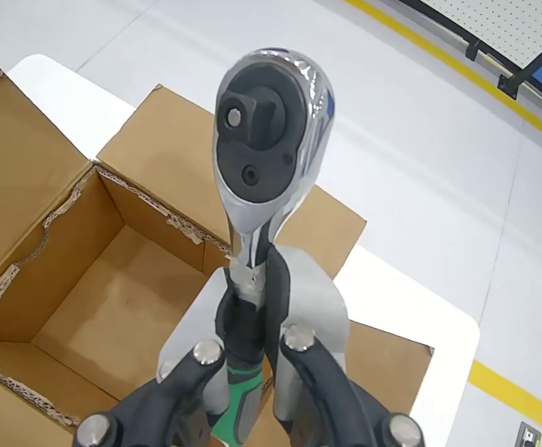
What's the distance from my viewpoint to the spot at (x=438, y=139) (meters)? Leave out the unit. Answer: 1.66
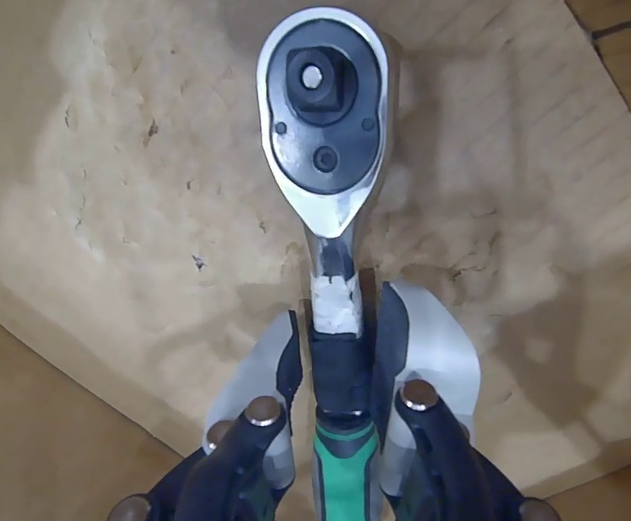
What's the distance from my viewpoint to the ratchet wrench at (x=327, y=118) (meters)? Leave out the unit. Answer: 0.09
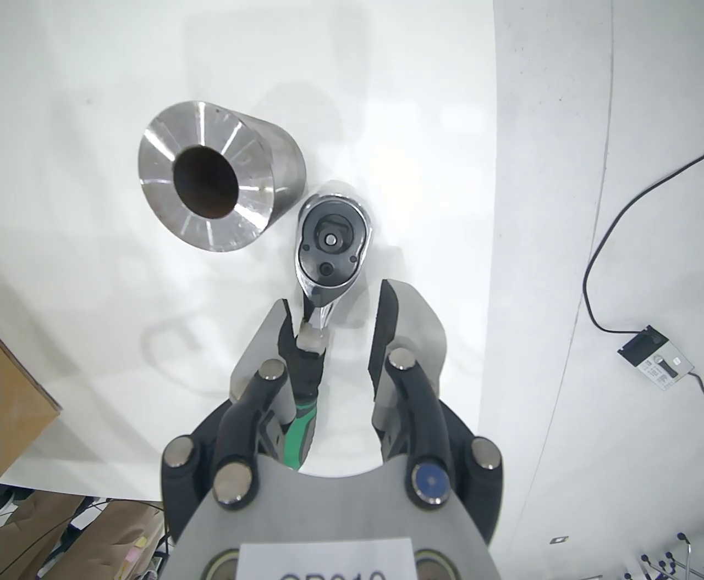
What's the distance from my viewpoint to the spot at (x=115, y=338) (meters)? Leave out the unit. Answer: 0.17
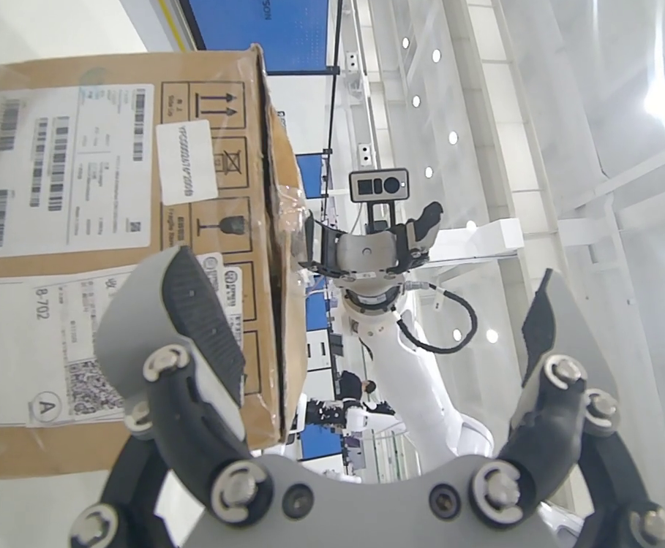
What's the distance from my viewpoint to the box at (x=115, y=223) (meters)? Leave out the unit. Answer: 0.18
